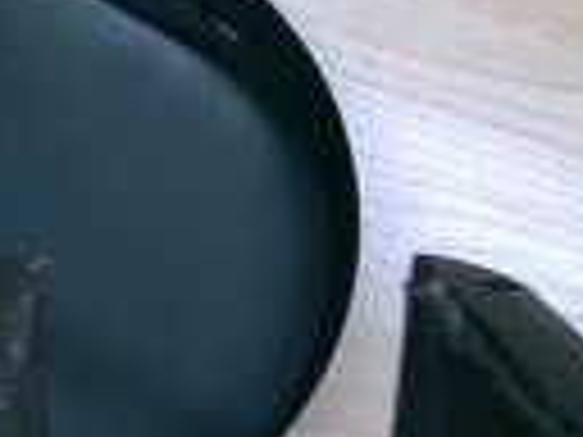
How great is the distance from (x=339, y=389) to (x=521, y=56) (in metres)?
0.10

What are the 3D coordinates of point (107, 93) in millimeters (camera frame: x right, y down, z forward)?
(-48, -32, 257)

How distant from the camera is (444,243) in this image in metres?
0.26

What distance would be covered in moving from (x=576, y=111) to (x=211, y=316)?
11.2cm

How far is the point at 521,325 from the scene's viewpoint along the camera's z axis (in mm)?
91

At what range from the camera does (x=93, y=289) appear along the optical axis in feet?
0.80

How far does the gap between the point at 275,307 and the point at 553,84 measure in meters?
0.10

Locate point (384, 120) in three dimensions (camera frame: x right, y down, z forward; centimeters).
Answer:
(2.3, -2.5, 26.9)

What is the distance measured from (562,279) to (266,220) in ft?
0.25

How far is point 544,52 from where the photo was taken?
0.28 m

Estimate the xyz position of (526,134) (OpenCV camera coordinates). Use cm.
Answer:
(6.0, -2.1, 27.4)

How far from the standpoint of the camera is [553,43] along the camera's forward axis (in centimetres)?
28.2

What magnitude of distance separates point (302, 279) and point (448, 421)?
15.8 cm

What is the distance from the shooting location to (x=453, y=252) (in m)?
0.26

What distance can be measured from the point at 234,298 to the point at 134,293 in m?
0.03

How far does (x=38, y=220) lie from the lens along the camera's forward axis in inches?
9.66

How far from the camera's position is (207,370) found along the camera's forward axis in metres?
0.24

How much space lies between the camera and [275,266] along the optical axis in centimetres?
25.3
